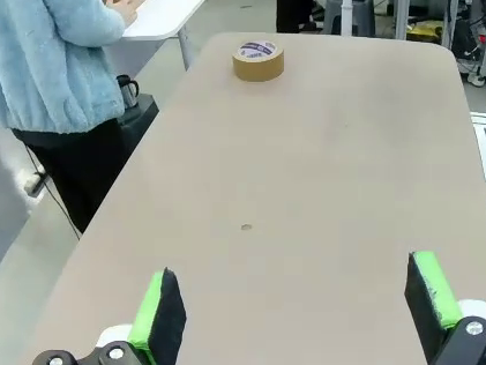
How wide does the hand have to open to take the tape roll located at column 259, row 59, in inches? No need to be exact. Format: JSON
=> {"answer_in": 4}
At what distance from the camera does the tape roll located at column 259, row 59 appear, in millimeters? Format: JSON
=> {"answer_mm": 850}
